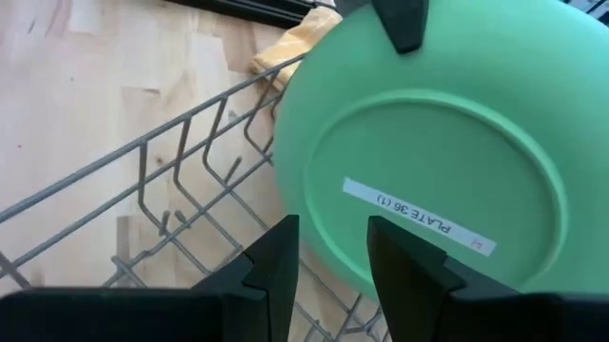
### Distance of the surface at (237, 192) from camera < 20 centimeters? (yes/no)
no

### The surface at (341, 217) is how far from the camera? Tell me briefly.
The surface at (341, 217) lies at roughly 20.1 centimeters from the camera.

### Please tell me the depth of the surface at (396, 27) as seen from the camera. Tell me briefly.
The z-distance from the camera to the surface at (396, 27) is 15.3 centimeters.

